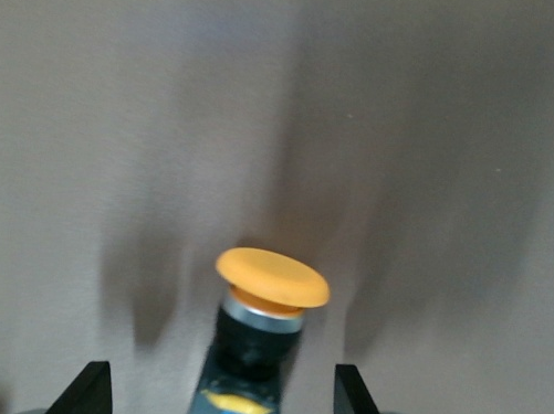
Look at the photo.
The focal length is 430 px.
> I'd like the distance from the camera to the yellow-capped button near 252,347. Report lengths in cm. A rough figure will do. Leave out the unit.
14
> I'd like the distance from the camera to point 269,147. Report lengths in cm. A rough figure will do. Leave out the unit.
16
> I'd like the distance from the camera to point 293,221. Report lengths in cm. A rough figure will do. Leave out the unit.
16
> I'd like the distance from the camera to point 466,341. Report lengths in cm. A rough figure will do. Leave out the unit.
17
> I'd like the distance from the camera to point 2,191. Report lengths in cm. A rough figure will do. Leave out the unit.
16
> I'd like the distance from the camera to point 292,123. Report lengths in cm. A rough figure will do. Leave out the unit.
16
